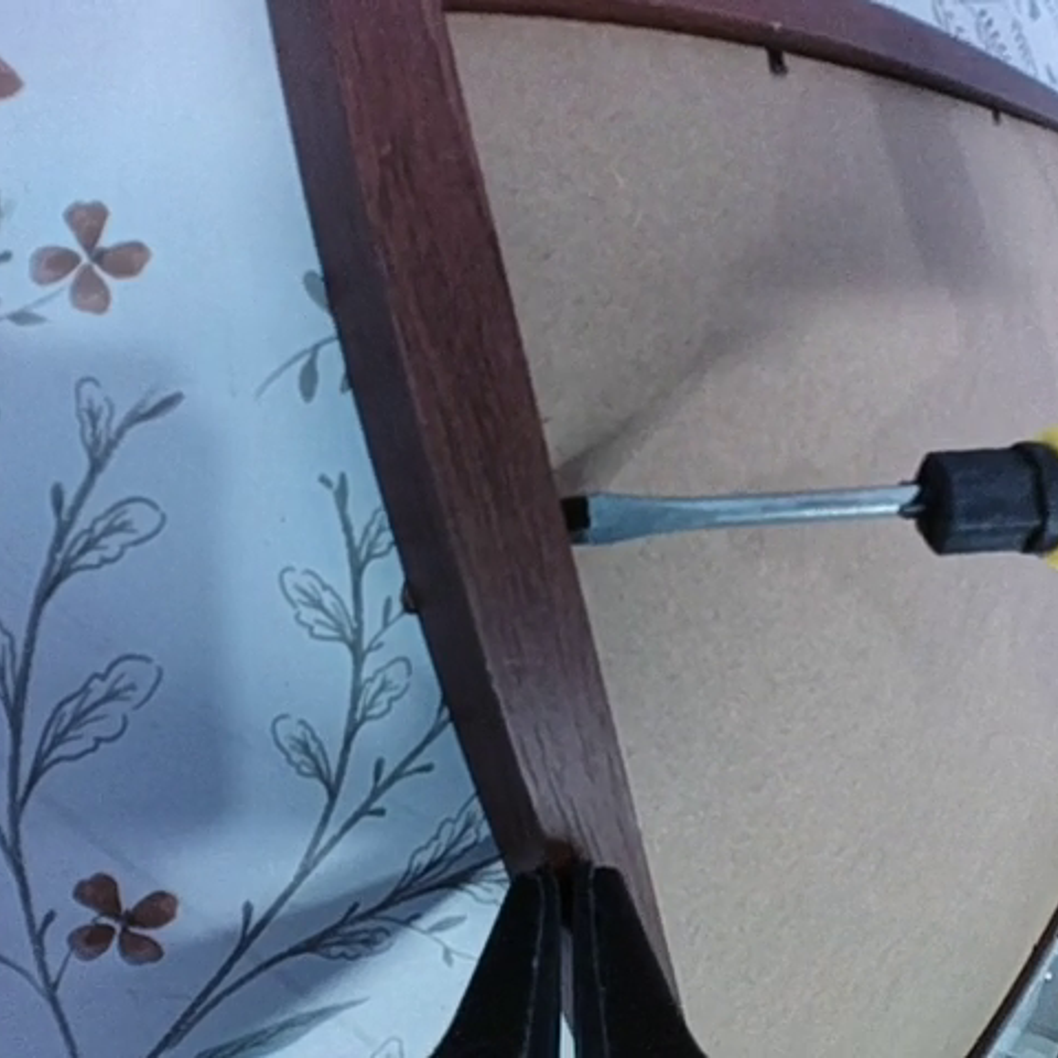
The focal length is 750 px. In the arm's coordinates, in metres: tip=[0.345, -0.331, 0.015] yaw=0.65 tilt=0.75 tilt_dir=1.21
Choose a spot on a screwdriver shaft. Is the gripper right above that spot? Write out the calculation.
Screwdriver shaft: at (611, 519)
Going straight down, the gripper lands at: (510, 860)
Error right in the picture ≈ 0.007 m
Error up in the picture ≈ 0.051 m
Picture right, in the arm's axes = (cos(yaw), sin(yaw)) = (cos(0.65), sin(0.65)) = (0.796, 0.605)
Picture up, in the arm's axes = (-sin(yaw), cos(yaw)) = (-0.605, 0.796)
Move = error right * picture right + error up * picture up = 0.007 * (0.796, 0.605) + 0.051 * (-0.605, 0.796) = (-0.025, 0.045) m
Target = tip + move = (0.345, -0.331) + (-0.025, 0.045) = (0.320, -0.286) m
Distance to move = sqrt((-0.025)^2 + 0.045^2) = 0.051 m
Lined up (within 0.02 m)? 0.051 >= 0.02, so no
